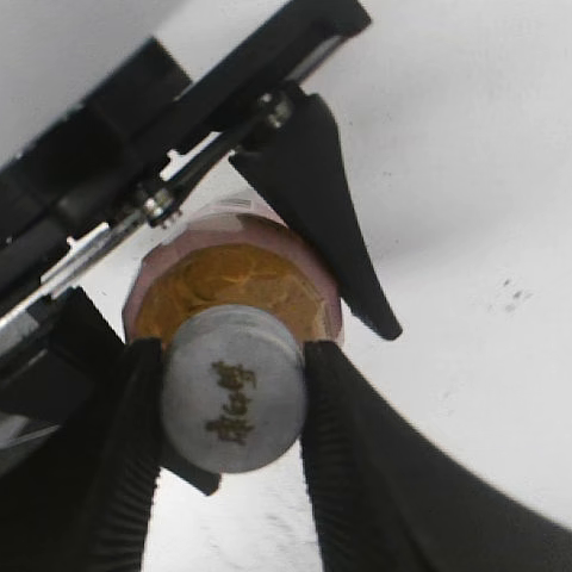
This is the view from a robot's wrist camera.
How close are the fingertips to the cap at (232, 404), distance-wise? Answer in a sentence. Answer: The cap at (232, 404) is located 0.6 inches from the end effector's fingertips.
